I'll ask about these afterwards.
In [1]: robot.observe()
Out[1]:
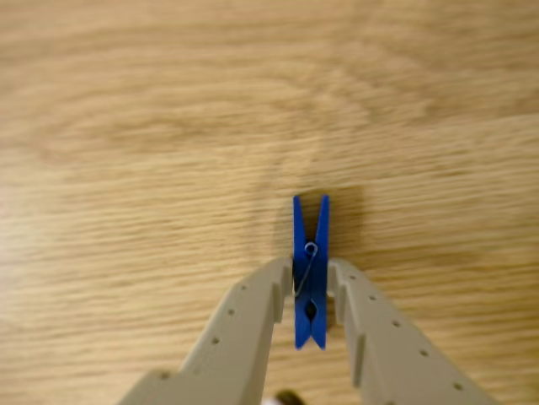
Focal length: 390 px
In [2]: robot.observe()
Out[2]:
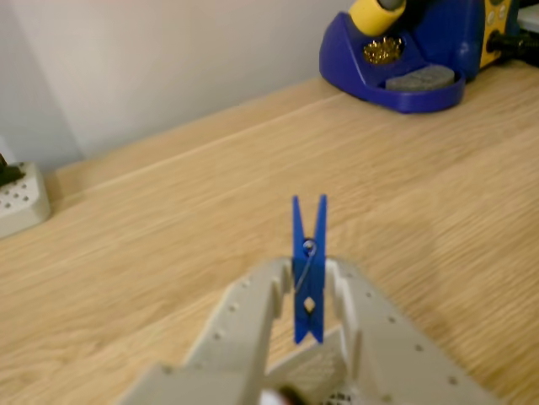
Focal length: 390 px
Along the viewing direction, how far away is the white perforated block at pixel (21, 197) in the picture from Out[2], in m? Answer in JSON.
{"answer_m": 0.280}
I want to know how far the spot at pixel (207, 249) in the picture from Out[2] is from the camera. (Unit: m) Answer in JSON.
{"answer_m": 0.243}
